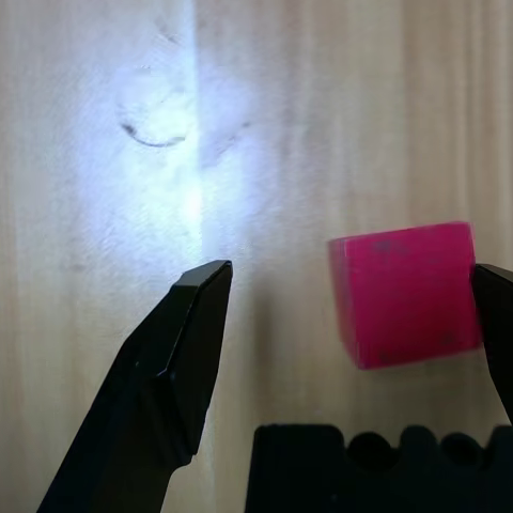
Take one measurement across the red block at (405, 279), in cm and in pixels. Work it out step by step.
Physical size ≈ 3.7 cm
Endpoints: (398, 230), (417, 361)
Size in the image = √((417 - 398)² + (361 - 230)²) = 132 px
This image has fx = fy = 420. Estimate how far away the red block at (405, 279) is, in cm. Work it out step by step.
Depth = focal length × physical size / size in the image = 420 × 3.7 / 132 = 11.8 cm
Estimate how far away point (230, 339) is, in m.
0.160
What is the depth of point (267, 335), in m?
0.161
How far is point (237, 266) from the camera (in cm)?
16.1
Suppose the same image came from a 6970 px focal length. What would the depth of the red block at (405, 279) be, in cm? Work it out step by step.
Depth = focal length × physical size / size in the image = 6970 × 3.7 / 132 = 195.4 cm
